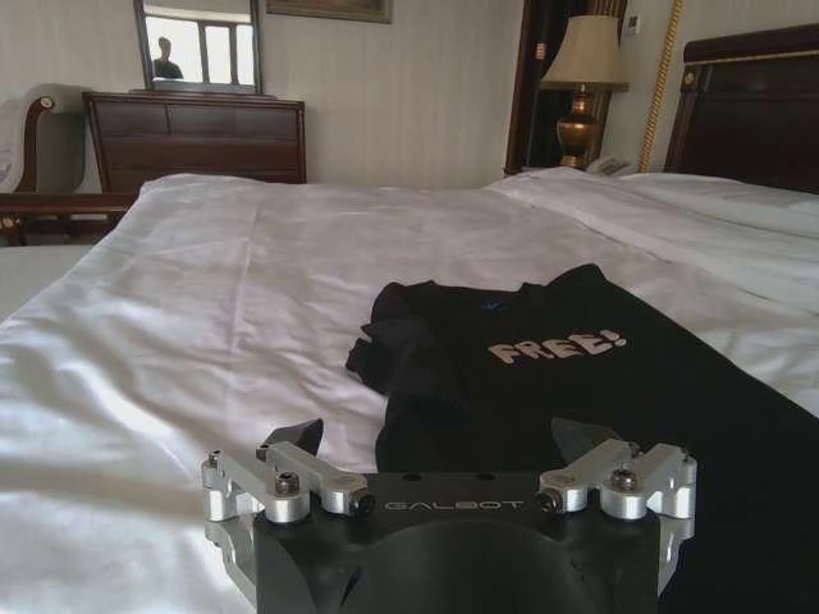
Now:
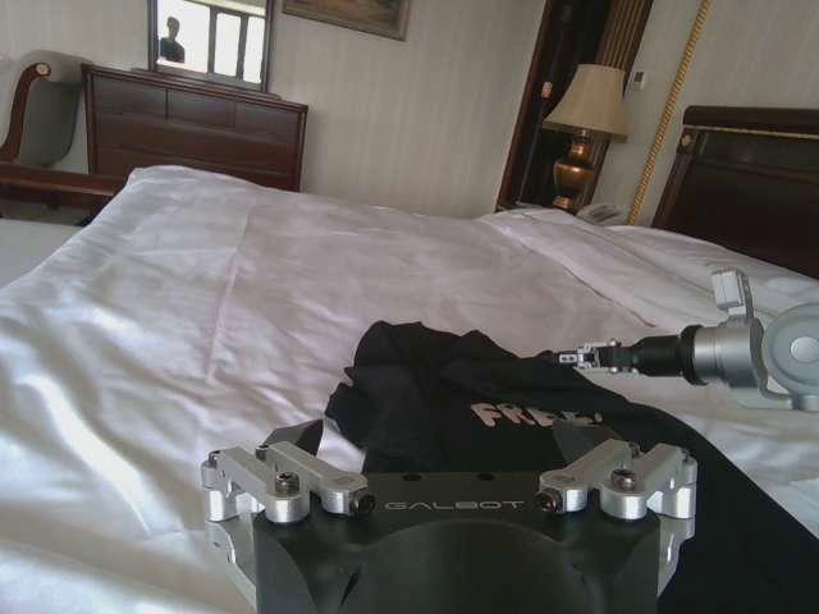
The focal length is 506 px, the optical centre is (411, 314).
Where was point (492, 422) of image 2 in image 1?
[510, 360]
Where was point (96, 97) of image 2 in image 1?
[100, 123]
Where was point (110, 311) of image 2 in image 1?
[135, 303]
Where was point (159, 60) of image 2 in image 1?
[155, 79]
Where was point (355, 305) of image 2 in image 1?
[367, 273]
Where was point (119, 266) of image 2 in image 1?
[139, 265]
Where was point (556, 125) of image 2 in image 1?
[553, 84]
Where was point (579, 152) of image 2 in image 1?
[580, 108]
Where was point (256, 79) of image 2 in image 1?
[250, 84]
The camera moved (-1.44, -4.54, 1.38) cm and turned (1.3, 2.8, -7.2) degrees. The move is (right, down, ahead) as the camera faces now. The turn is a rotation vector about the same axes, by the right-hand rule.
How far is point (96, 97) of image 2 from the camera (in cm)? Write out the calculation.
Match in image 1: (100, 123)
Lens distortion: small
Corrected for the turn = (100, 123) rotated by (-1.3, -2.8, 7.2) degrees = (95, 91)
Parallax in y = 91 - 97 = -6 px, too small to triangulate
Estimated depth ≈ 264.9 cm
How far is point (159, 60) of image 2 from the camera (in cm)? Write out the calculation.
Match in image 1: (155, 79)
Lens distortion: small
Corrected for the turn = (155, 79) rotated by (-1.3, -2.8, 7.2) degrees = (158, 55)
Parallax in y = 55 - 60 = -5 px, too small to triangulate
Estimated depth ≈ 302.3 cm
